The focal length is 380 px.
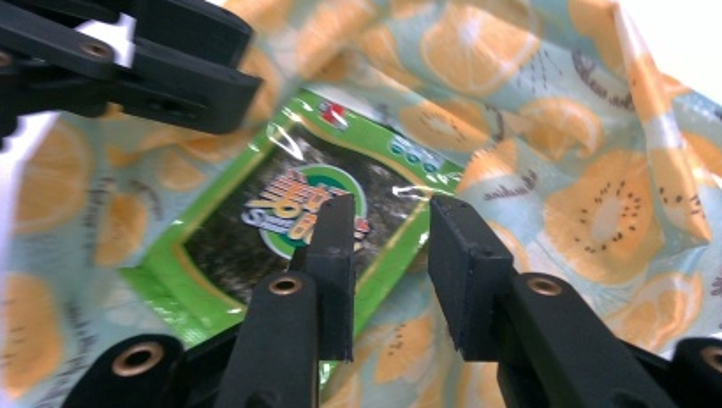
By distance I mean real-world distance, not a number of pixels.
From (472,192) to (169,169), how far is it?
166mm

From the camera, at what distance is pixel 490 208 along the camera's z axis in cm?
14.5

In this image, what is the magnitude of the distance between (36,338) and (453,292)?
161 mm

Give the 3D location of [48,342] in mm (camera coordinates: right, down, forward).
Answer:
(-122, 54, 148)

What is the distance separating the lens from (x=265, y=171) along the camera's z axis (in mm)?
194

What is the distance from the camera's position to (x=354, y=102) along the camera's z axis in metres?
0.206

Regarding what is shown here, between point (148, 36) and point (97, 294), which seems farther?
point (97, 294)

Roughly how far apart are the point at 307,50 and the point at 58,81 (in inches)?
4.53

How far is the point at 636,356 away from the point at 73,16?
193 millimetres

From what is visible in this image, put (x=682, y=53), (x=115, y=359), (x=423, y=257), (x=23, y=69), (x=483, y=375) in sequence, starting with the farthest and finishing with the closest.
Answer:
1. (x=682, y=53)
2. (x=423, y=257)
3. (x=483, y=375)
4. (x=23, y=69)
5. (x=115, y=359)

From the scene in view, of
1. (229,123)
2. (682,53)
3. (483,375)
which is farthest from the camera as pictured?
(682,53)

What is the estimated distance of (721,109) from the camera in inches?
5.87

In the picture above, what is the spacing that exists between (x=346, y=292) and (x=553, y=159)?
114mm

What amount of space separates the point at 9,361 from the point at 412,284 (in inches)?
6.00

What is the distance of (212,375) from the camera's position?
67 millimetres

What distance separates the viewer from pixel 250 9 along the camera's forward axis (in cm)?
18.3

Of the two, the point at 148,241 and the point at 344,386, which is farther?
the point at 148,241

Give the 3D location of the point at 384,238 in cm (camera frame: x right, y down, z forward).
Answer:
(1.1, 1.5, 17.1)

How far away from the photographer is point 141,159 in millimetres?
212

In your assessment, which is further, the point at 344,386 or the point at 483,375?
the point at 344,386

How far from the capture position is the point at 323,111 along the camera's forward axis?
20.4 cm

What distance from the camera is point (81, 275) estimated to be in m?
0.174

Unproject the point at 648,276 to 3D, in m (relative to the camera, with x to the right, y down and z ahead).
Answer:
(0.095, 0.024, 0.125)
